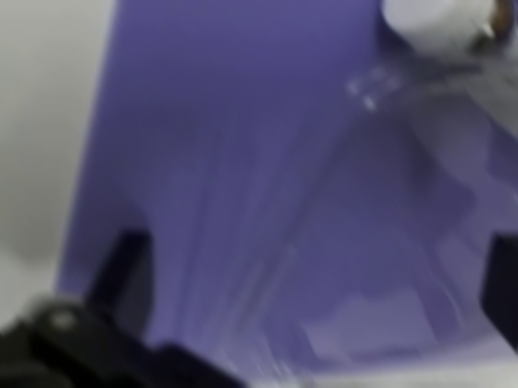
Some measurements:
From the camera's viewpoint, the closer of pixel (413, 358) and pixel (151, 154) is pixel (151, 154).
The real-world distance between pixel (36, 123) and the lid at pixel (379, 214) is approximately 10.8 centimeters.
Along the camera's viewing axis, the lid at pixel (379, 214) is 19.7 centimeters out.
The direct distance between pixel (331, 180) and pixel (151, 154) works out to 5.7 centimeters.
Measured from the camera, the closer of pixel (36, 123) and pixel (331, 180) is pixel (36, 123).
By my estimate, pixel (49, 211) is 14.1 centimeters from the camera.
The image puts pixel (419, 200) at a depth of 20.4 centimeters.
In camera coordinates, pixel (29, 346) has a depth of 11.1 centimeters.
